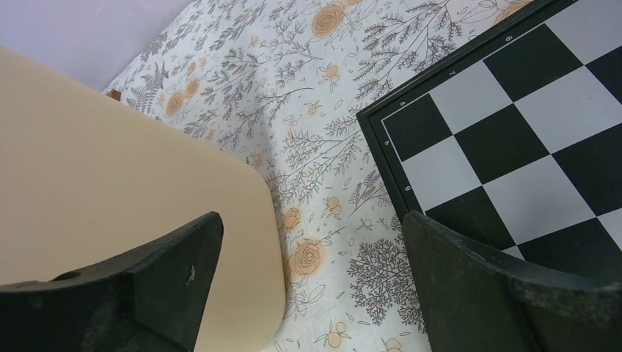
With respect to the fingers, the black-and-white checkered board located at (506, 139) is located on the right.
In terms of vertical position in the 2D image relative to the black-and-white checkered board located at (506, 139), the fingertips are further down.
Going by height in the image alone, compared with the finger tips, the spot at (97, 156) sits higher.
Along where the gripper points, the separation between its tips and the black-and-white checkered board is 0.047 metres.
